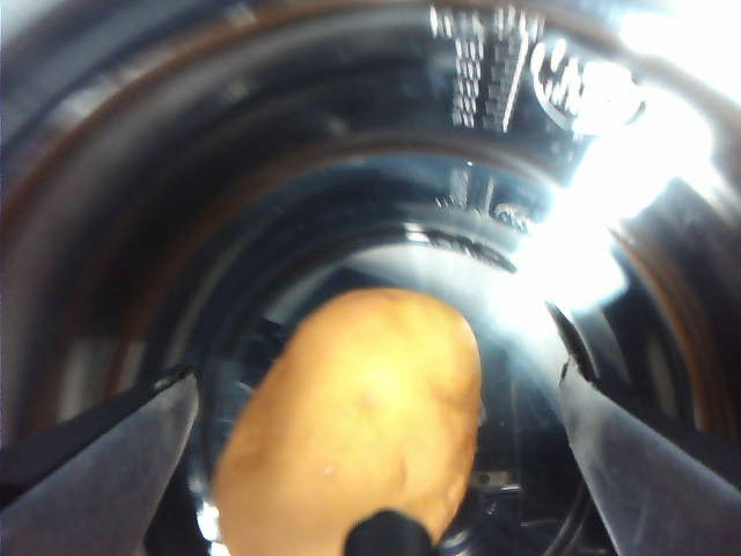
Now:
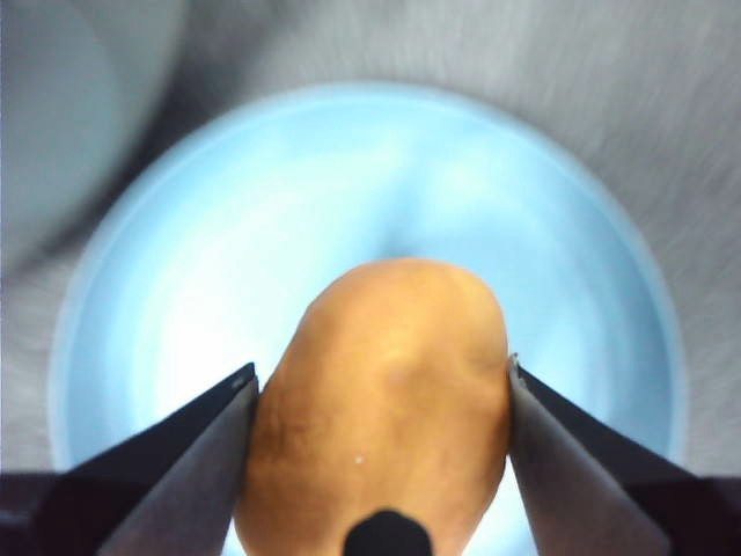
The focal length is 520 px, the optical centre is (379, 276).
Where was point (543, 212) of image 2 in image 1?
out of view
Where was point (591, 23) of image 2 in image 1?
out of view
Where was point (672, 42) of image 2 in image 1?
out of view
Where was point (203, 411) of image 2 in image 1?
on the gripper
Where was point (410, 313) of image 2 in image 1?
moved
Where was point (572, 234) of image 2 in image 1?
out of view
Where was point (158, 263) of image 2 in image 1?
out of view
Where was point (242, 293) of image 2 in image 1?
out of view
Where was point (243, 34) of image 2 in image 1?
out of view
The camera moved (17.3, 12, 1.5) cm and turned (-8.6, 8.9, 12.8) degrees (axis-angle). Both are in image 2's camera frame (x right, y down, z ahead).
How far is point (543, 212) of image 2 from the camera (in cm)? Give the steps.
Same point in image 1: out of view, so can't triangulate
Depth ≈ 18.9 cm
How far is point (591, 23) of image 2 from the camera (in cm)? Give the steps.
Same point in image 1: out of view, so can't triangulate
Depth ≈ 20.6 cm
